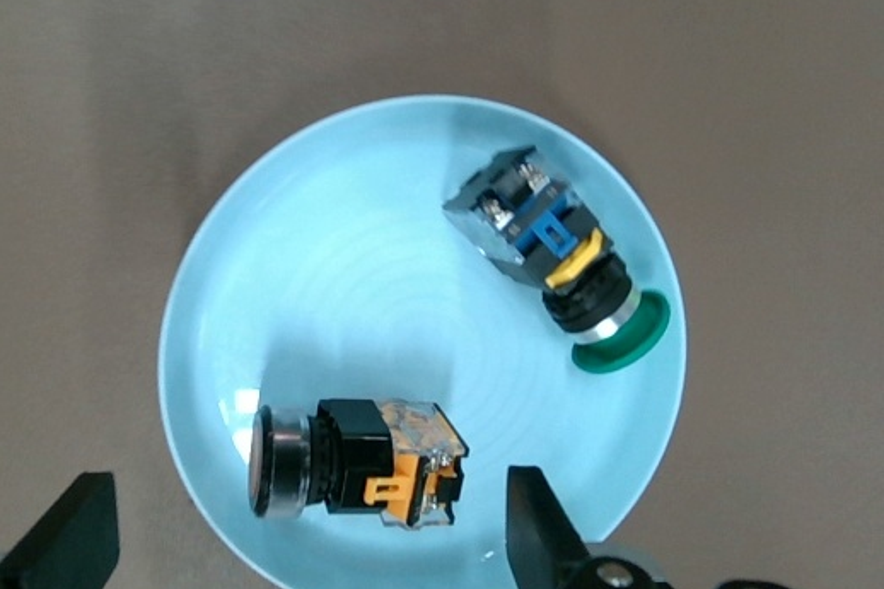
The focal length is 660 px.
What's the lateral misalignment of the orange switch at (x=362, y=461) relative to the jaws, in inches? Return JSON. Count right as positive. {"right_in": 0.5}
